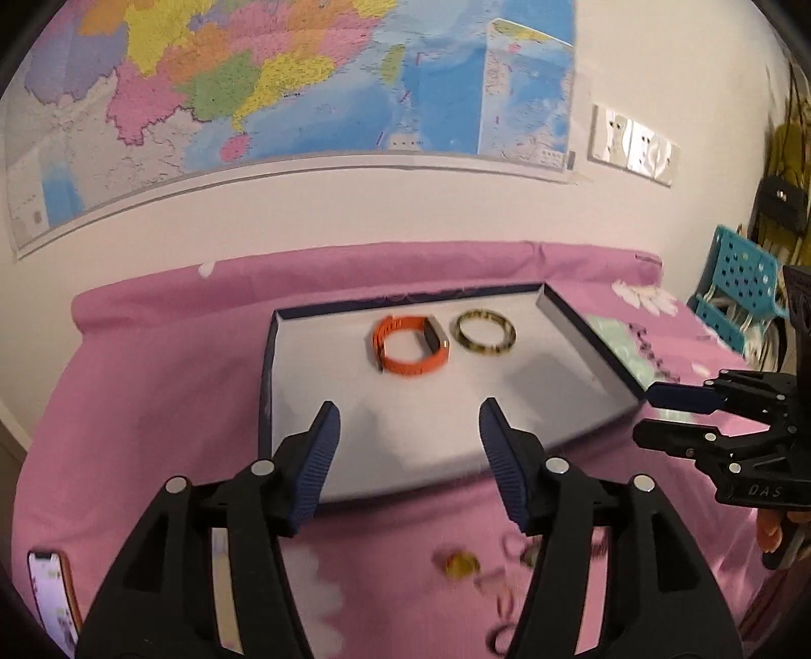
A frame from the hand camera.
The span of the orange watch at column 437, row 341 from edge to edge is 6.4 cm.
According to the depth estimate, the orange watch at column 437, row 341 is 26.6 cm from the camera.
